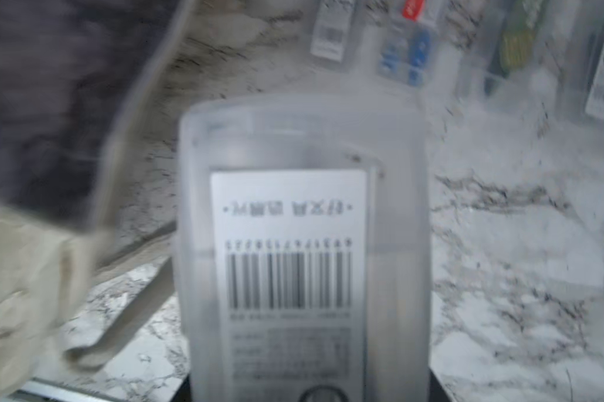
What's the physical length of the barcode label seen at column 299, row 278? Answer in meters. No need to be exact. I'd put the barcode label seen at column 299, row 278 at 0.02 m.
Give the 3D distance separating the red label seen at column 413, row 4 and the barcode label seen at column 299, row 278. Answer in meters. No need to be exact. Best guess: 0.29 m.
